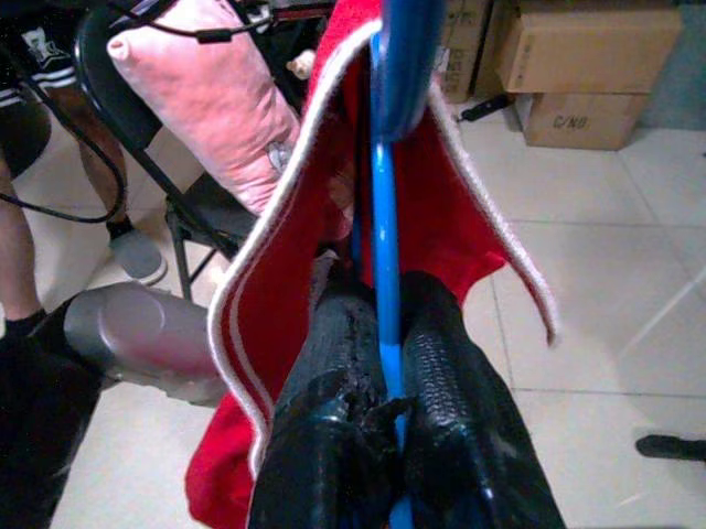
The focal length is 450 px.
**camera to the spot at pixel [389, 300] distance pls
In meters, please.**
Estimated at 0.073 m.

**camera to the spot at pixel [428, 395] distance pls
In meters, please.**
Estimated at 0.062 m.

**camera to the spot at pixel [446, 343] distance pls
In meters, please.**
Estimated at 0.068 m.

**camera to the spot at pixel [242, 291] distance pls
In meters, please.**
Estimated at 0.107 m.

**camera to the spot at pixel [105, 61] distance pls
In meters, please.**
Estimated at 0.686 m.

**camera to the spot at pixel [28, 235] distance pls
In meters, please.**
Estimated at 1.025 m.

